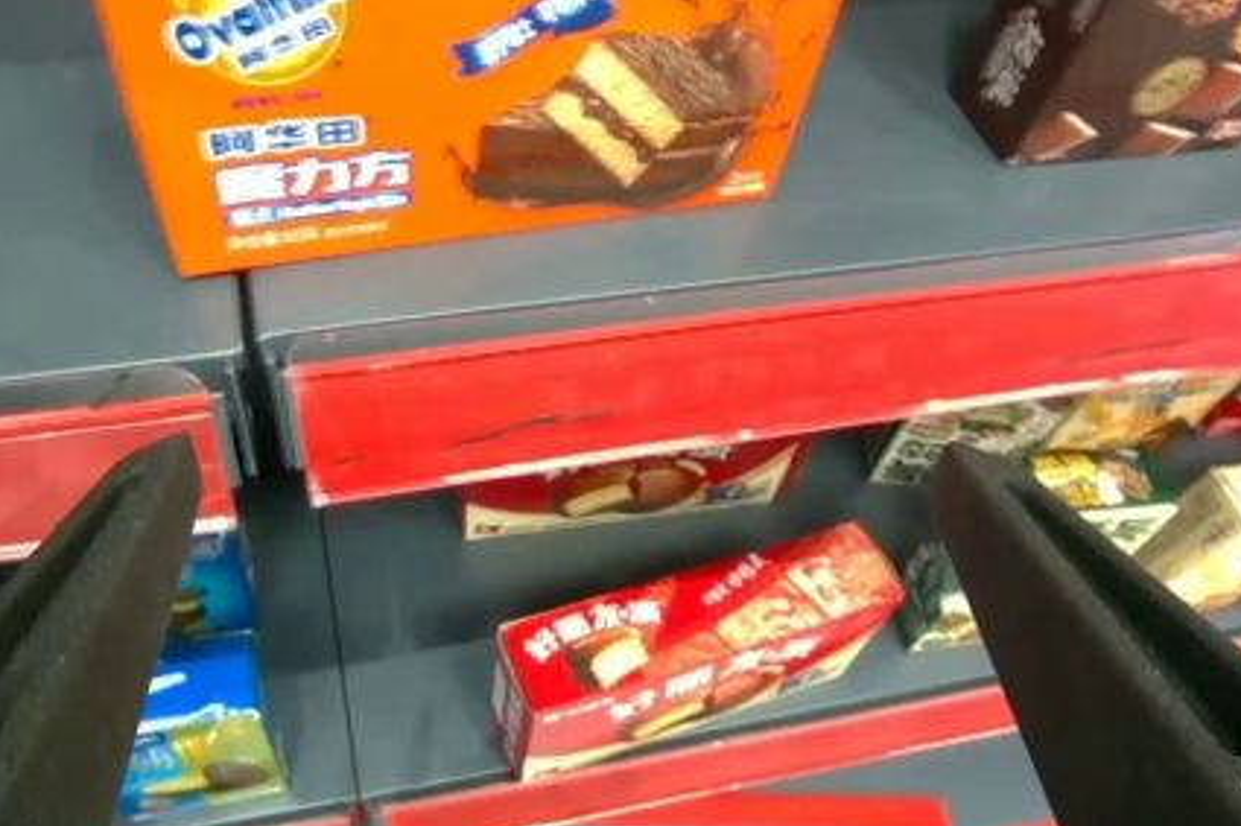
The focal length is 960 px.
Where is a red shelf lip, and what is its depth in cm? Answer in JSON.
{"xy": [439, 415], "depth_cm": 26.1}
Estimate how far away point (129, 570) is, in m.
0.096
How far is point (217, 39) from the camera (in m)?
0.207
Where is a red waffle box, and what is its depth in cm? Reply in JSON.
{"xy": [661, 655], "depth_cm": 53.7}
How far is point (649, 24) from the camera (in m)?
0.229
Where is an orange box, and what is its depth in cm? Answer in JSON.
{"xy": [395, 109], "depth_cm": 23.2}
